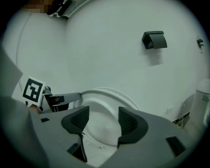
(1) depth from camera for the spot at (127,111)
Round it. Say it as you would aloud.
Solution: three inches
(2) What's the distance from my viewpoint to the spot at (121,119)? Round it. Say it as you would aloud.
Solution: three inches
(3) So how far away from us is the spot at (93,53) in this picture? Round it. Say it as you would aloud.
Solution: nineteen inches
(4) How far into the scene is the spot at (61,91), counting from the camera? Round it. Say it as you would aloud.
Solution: twenty-three inches
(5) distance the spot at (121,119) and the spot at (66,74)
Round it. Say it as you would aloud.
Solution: thirty-seven inches
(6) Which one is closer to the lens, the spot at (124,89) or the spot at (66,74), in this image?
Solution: the spot at (124,89)
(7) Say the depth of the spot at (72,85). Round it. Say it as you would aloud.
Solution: thirty inches
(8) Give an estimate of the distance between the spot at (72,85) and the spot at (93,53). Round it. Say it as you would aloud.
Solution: twenty-five inches
